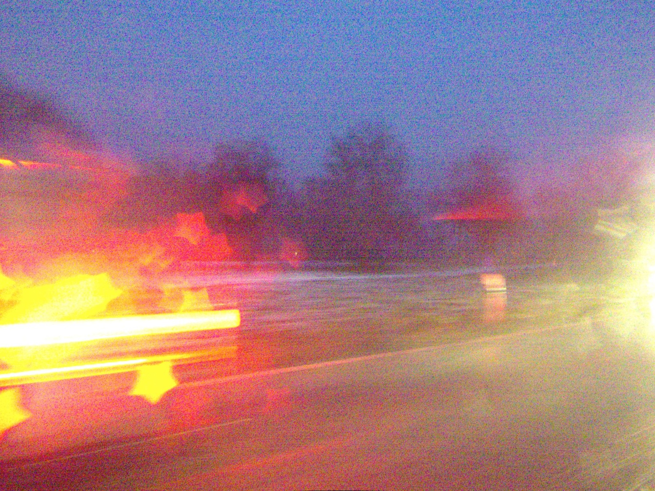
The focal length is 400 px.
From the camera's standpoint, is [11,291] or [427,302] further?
[427,302]

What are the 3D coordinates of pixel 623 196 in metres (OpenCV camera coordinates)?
(28.37, -4.50, 37.69)

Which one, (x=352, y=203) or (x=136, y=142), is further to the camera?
(x=352, y=203)

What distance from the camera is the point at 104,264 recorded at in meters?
2.03

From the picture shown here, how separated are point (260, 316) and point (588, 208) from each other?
170 feet

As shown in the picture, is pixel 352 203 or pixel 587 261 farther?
pixel 587 261

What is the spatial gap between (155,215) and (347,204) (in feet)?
72.5

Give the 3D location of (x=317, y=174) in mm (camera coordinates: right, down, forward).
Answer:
(-580, -3825, 22697)

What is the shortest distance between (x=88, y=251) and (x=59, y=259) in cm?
13

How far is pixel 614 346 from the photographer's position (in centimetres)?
633

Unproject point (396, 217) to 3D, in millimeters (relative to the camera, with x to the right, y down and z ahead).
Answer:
(10078, -4002, 58463)

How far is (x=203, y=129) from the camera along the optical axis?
219 centimetres

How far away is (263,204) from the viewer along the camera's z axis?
7.24 feet

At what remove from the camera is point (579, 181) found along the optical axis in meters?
25.4

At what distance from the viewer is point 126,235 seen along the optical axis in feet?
6.89

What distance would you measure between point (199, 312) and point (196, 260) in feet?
0.90

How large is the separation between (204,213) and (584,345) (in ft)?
21.4

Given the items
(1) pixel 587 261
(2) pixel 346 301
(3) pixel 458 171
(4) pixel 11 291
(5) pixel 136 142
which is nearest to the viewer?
(4) pixel 11 291

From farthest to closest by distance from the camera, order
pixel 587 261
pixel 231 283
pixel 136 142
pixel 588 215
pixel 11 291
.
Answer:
pixel 588 215, pixel 587 261, pixel 231 283, pixel 136 142, pixel 11 291

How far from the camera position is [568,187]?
25.7 metres

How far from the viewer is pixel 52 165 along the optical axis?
6.43 feet

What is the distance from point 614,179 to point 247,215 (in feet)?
169

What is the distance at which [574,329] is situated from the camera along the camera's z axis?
767 cm
